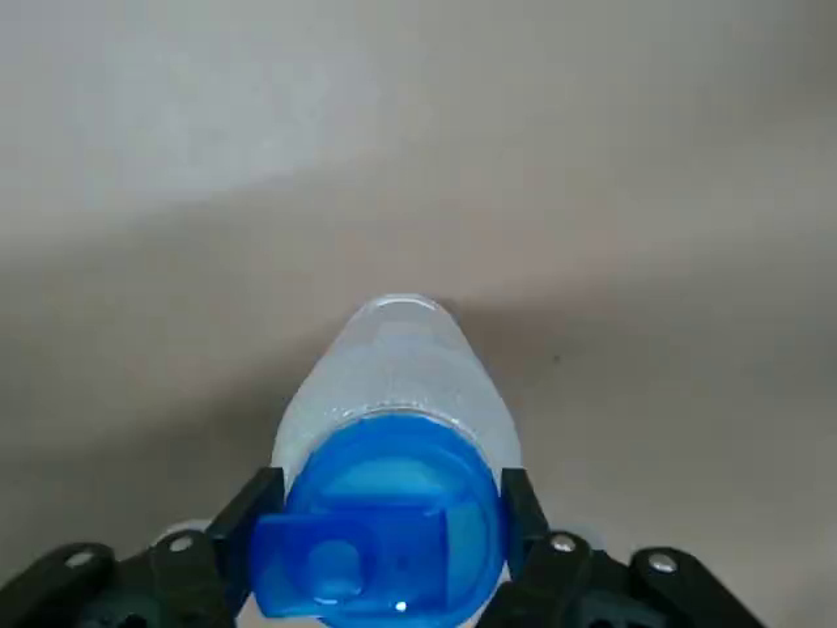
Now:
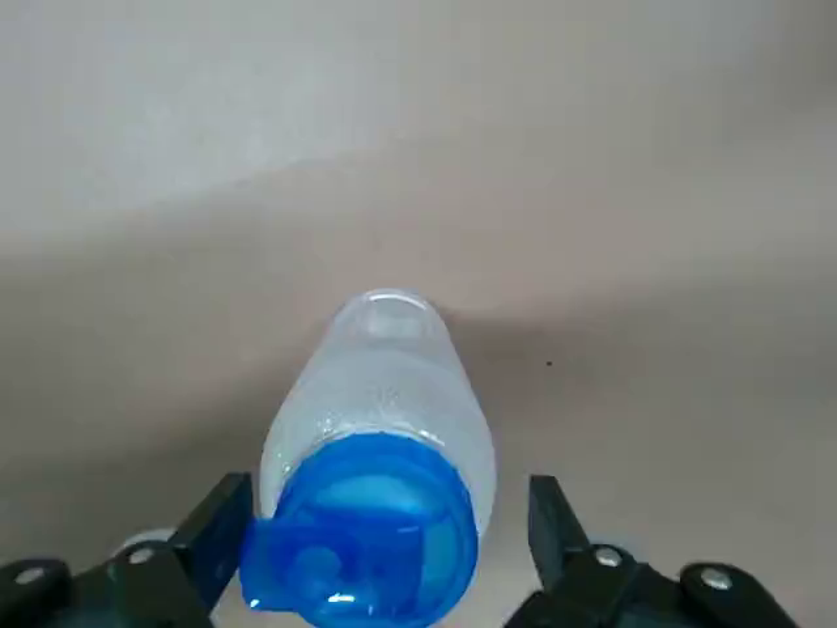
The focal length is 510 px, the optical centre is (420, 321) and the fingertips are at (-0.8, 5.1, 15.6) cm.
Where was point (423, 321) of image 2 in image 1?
[431, 316]
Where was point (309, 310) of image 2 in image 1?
[317, 309]
